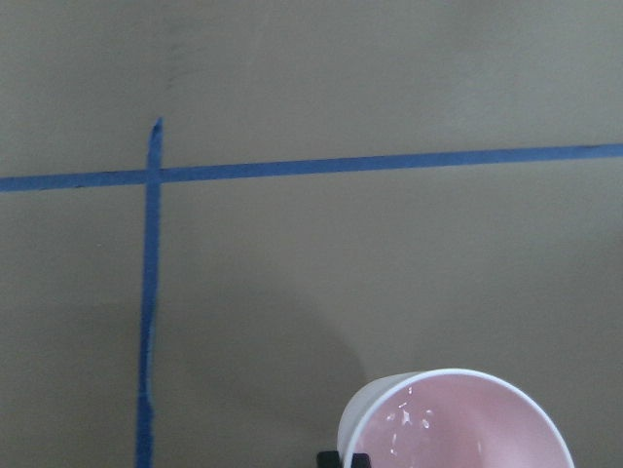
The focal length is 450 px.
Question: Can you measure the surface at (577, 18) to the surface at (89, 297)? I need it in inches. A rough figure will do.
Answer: 16in

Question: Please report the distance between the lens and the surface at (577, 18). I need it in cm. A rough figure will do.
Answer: 35cm

